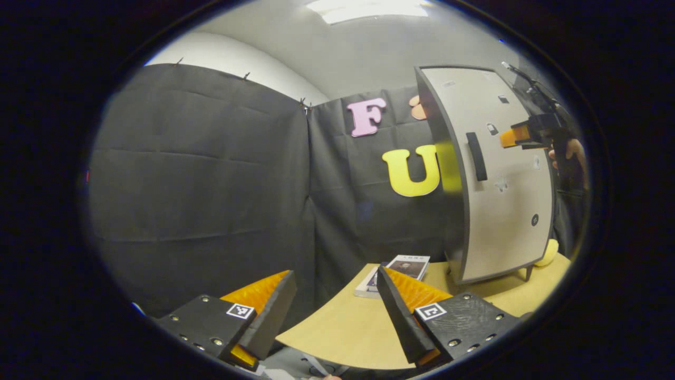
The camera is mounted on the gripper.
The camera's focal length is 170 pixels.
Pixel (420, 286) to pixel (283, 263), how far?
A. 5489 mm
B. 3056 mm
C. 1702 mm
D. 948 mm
D. 948 mm
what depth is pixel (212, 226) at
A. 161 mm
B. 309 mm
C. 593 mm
C. 593 mm
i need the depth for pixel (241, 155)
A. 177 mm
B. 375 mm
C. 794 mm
C. 794 mm
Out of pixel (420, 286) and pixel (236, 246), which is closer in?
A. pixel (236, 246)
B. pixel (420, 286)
B. pixel (420, 286)
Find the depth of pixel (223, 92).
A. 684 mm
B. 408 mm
A. 684 mm
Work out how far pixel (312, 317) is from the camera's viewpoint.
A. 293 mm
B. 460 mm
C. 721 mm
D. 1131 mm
B. 460 mm
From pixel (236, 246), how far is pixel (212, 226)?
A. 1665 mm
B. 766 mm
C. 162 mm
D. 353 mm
C. 162 mm
